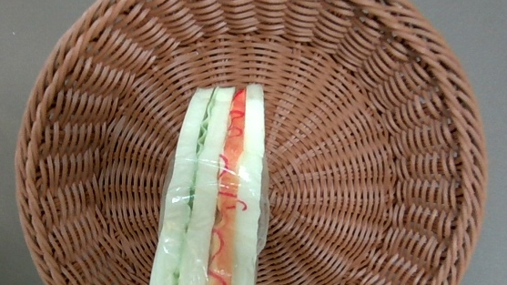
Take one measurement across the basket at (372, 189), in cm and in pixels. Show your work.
Physical size ≈ 28.9 cm
Opposite edges: (15, 180), (485, 180)
Size in pixels = 485 - 15 = 470 px
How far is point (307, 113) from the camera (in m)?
0.246
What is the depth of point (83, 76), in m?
0.215
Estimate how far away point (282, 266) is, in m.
0.270
